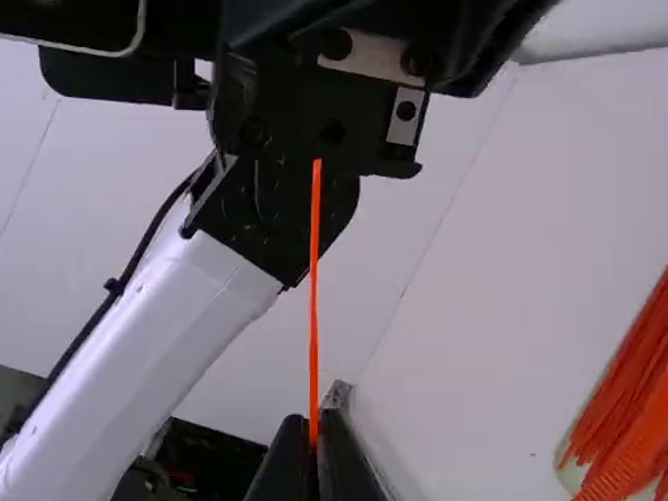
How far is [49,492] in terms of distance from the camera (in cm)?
24.1

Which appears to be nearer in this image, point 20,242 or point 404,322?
point 20,242

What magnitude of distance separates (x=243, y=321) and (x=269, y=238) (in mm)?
43

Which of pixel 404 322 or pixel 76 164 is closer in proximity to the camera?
pixel 76 164

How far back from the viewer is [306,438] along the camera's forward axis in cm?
8.0

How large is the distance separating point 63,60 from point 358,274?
2.287 feet

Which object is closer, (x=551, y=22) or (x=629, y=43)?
(x=629, y=43)

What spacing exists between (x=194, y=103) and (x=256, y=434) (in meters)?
0.77

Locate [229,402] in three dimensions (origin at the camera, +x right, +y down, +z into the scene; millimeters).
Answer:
(-175, 253, 846)

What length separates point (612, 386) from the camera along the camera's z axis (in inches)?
19.94

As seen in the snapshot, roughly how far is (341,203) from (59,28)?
128 mm

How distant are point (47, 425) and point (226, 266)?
12.0 cm

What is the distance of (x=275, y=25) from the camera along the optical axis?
10.0cm

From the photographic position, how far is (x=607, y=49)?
28.73 inches

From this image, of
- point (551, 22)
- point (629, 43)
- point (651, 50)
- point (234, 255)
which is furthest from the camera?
point (551, 22)

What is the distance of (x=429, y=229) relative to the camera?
2.884ft

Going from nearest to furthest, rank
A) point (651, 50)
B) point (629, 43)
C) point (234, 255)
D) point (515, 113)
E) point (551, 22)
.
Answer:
point (234, 255) < point (651, 50) < point (629, 43) < point (551, 22) < point (515, 113)

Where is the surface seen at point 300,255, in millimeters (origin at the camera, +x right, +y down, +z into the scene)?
(-15, 2, 223)

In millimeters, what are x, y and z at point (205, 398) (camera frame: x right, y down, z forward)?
(-211, 243, 833)

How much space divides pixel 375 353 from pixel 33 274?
1.797 ft

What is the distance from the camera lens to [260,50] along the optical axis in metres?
0.11

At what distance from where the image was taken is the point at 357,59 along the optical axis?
118 mm

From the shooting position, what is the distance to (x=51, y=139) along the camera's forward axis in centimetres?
66.7
